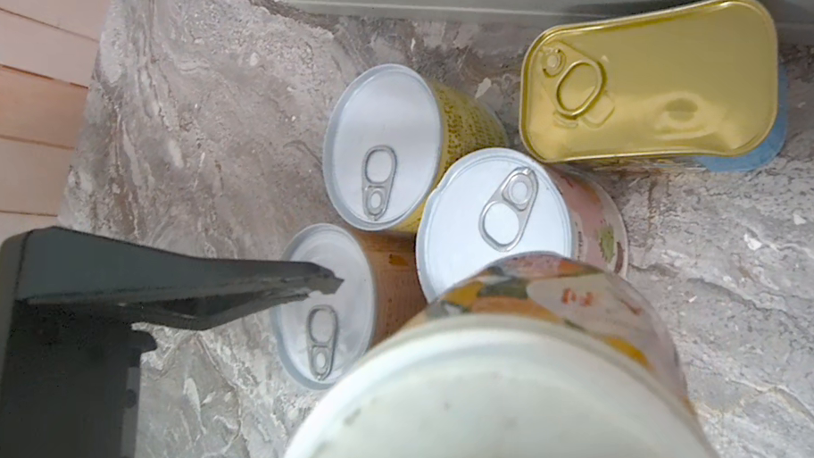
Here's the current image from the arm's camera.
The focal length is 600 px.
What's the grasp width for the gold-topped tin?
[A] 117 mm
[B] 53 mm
B
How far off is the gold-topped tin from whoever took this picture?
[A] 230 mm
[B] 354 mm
A
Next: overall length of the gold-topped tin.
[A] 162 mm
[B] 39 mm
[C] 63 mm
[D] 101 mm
D
